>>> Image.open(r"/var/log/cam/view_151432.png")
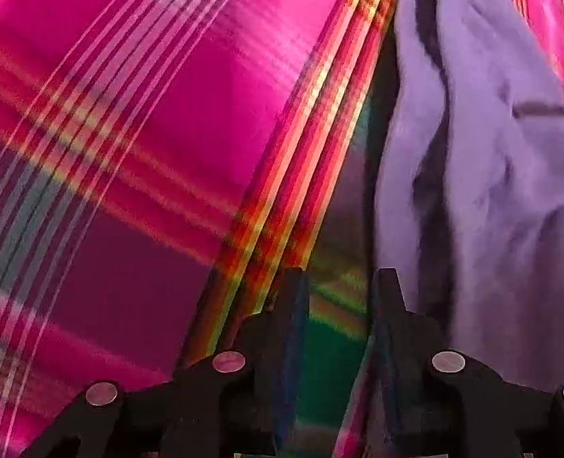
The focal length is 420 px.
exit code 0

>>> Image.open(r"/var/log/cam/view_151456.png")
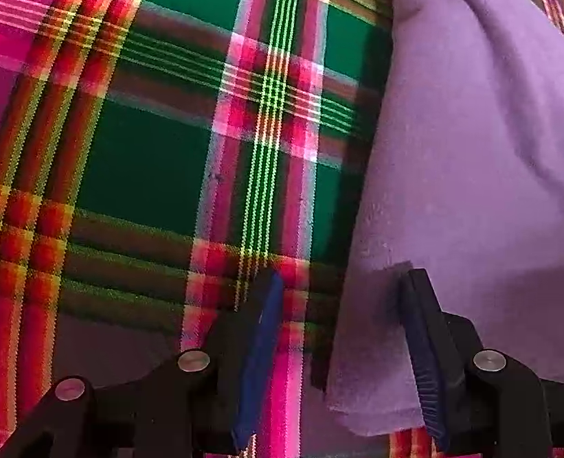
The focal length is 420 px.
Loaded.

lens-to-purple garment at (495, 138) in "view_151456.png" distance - 167 mm.
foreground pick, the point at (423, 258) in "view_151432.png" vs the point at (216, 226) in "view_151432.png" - The point at (216, 226) in "view_151432.png".
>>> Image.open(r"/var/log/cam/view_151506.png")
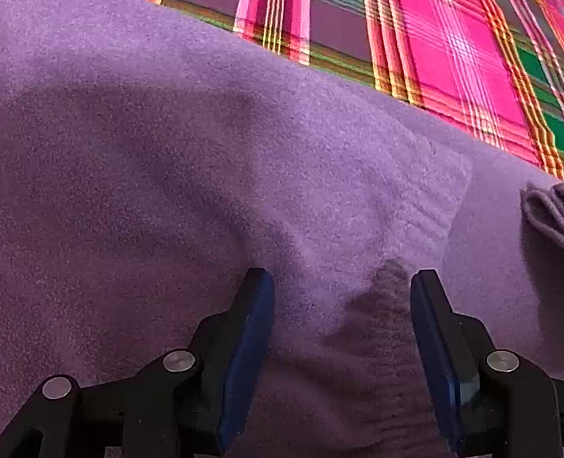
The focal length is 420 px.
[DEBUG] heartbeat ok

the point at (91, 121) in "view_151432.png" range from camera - 109 mm.
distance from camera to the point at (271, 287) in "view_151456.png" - 111 mm.
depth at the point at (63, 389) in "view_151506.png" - 73 mm.
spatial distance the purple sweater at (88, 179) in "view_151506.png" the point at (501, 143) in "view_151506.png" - 224 mm.
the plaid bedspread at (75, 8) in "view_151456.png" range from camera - 120 mm.
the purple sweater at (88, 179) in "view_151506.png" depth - 108 mm.
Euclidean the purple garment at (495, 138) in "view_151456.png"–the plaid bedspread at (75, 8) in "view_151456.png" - 177 mm.
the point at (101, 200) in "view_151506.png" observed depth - 108 mm.
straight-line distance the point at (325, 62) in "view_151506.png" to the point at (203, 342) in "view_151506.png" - 155 mm.
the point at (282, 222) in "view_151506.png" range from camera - 125 mm.
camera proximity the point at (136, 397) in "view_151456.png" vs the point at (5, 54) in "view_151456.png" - The point at (136, 397) in "view_151456.png".
